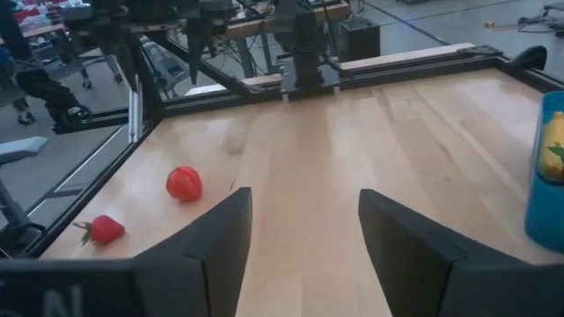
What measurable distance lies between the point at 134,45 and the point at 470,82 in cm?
67.6

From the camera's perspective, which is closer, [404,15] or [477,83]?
[477,83]

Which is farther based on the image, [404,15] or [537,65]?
[404,15]

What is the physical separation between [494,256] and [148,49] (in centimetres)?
70.6

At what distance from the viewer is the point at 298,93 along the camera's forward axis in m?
0.619

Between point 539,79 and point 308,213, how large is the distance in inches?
17.68

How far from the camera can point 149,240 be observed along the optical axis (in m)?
0.346

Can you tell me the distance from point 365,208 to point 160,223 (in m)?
0.329

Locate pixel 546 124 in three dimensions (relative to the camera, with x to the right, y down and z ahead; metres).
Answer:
(0.290, -0.038, 0.314)

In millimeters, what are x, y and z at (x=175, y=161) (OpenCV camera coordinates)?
(-185, 5, 502)

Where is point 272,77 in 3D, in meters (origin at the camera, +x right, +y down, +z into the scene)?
(-0.025, -0.207, 0.739)

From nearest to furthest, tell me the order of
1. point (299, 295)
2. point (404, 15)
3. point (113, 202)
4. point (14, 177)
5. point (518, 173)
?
1. point (299, 295)
2. point (518, 173)
3. point (113, 202)
4. point (14, 177)
5. point (404, 15)

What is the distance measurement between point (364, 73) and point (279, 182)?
37.8cm

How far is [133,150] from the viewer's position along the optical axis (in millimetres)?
584

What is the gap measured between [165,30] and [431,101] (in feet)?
1.444

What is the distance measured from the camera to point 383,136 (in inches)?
17.35

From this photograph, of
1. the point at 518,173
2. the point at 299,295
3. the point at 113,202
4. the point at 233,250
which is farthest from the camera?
the point at 113,202

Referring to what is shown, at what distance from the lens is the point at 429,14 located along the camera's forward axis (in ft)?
13.659

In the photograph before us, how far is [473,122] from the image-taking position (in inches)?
16.77

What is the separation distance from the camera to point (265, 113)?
0.600 m

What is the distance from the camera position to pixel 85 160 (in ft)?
9.423

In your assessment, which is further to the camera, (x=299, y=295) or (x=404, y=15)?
(x=404, y=15)

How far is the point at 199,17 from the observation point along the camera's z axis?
1.135 feet
